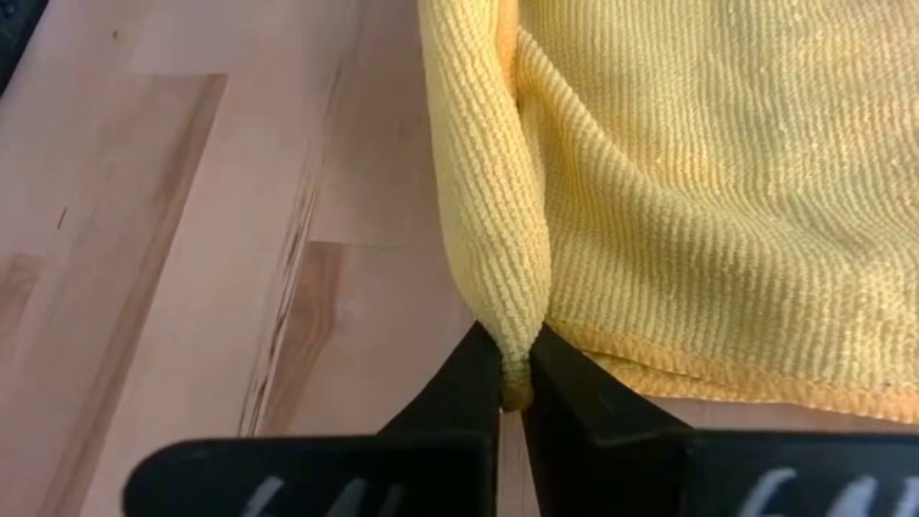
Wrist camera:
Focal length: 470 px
Q1. The yellow towel @ 678,137: how far above or below the gripper axis, as the wrist camera sees it (centimetres)? No need to be exact. Answer in a sentence.
A1. You need 4 cm up.

Q2. Does the yellow towel @ 678,137 lie left or right of the jaws? Answer in a sentence.
A2. I'd say right.

Q3. how much further does the gripper need to advance to be level with the yellow towel @ 678,137
Use centimetres. No need to be exact. Tell me briefly.
A3. Close to 2 cm.

